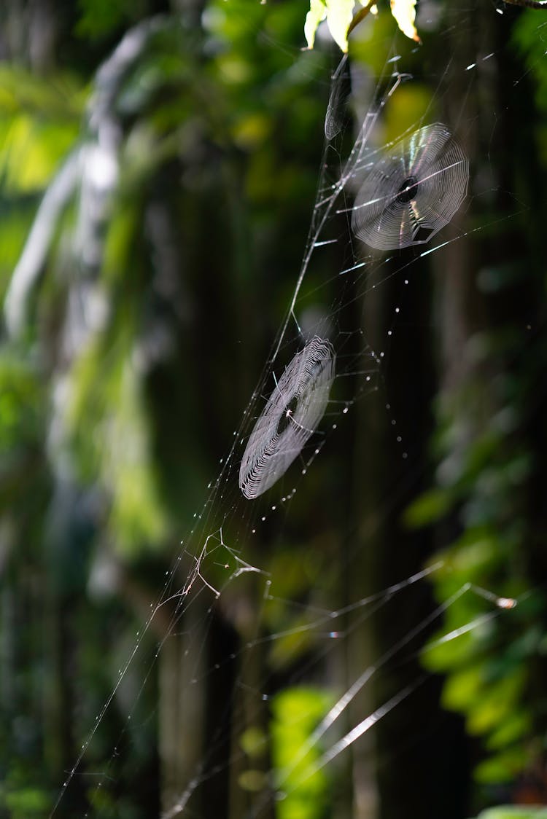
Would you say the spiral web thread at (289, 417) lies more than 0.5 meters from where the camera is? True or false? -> True.
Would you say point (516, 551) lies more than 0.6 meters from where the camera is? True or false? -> True.
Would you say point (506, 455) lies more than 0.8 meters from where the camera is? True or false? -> True.
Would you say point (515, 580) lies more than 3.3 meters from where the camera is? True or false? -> False.
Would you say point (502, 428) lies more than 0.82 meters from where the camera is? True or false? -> True.
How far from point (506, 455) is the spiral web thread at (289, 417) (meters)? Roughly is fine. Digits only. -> 0.43
